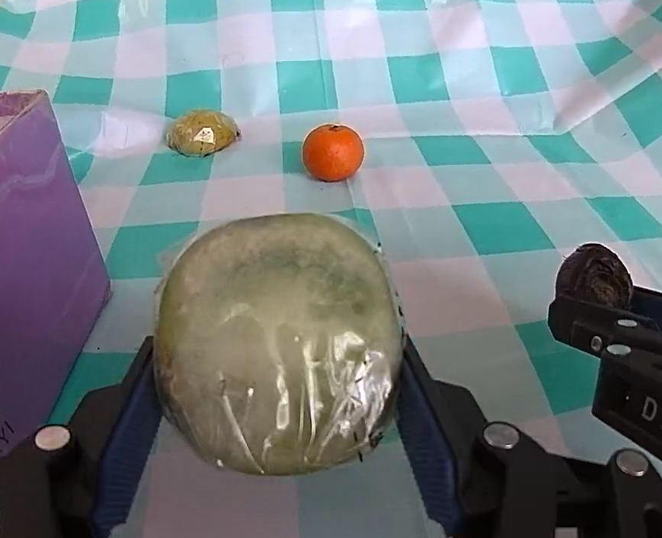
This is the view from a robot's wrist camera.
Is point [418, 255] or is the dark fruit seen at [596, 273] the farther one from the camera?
Point [418, 255].
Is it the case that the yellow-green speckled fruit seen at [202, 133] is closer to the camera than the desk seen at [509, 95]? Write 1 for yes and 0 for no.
1
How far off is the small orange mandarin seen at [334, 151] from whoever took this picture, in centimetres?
32 cm.
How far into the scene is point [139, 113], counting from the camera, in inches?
16 in.
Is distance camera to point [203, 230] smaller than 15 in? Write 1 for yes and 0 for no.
1
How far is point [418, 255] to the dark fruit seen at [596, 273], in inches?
5 in.
